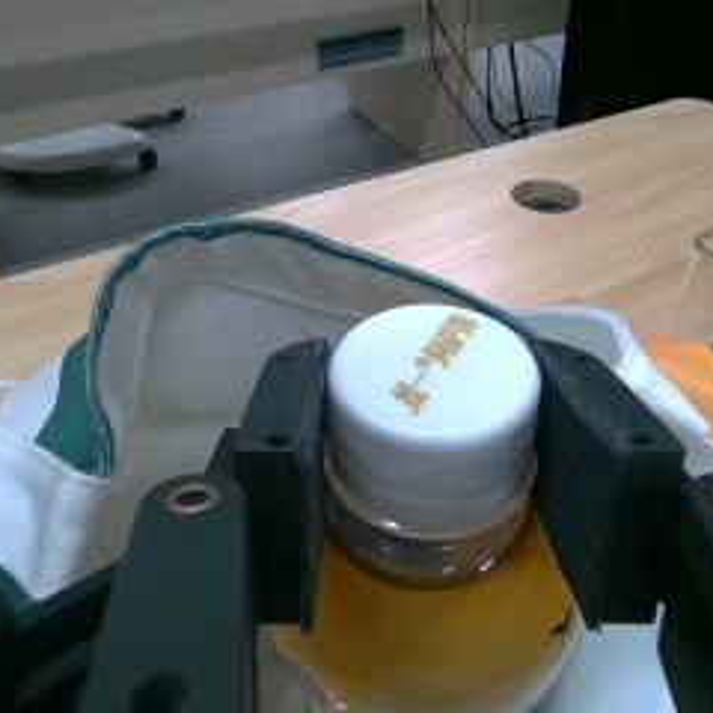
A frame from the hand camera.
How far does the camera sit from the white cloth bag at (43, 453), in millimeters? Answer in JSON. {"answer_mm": 127}
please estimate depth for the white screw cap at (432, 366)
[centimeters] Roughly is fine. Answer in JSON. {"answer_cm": 8}
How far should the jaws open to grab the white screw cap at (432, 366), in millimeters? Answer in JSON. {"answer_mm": 25}
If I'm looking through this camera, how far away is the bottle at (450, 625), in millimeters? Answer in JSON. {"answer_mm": 81}
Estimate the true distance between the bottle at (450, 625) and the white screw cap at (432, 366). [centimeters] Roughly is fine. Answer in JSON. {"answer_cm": 3}
